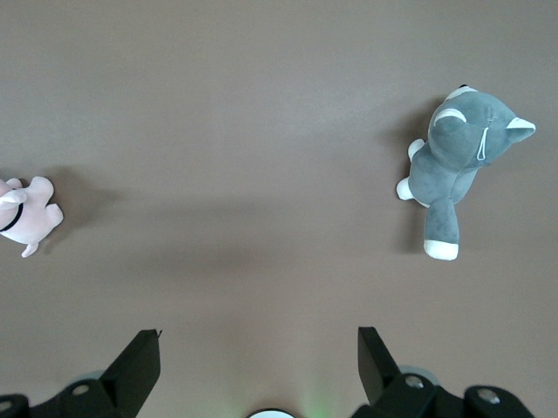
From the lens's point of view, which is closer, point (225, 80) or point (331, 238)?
point (225, 80)

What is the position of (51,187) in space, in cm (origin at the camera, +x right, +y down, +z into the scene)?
(-42.3, -4.2, 61.7)

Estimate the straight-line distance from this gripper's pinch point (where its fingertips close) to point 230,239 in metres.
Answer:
0.49

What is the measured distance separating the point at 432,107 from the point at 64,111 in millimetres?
665

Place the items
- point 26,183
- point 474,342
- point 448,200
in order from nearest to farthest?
point 448,200, point 26,183, point 474,342

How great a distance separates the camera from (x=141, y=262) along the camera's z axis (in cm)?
65.6

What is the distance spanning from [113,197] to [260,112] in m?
0.32

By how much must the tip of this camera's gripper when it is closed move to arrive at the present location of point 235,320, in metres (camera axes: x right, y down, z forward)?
(-0.080, 0.163, 0.513)

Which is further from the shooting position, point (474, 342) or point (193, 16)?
point (474, 342)

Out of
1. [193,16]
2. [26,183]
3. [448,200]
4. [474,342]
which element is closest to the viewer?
[448,200]

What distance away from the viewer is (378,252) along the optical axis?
0.65m

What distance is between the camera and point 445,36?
582 millimetres

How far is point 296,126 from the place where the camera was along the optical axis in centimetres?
61.1

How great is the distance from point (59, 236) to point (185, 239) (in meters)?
0.24

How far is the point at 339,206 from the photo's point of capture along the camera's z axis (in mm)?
636

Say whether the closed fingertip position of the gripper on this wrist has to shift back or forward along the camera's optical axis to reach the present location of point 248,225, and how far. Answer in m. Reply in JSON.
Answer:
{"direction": "forward", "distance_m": 0.479}

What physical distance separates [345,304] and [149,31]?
62.0 cm

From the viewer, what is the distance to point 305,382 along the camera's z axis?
70.2 cm

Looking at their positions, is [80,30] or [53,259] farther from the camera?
[53,259]

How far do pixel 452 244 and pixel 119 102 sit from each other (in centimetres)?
61.6

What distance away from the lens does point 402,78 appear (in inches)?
23.45

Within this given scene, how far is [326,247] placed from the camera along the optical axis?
2.134 ft

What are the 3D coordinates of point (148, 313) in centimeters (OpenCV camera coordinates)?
(-26.6, 20.7, 67.4)

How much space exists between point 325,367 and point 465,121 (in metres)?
0.53

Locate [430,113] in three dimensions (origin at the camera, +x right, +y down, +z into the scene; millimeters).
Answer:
(269, -175, 606)

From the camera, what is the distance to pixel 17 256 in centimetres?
65.4

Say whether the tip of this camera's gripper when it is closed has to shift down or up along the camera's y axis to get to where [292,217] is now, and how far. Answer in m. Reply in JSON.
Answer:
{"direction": "up", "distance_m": 0.047}
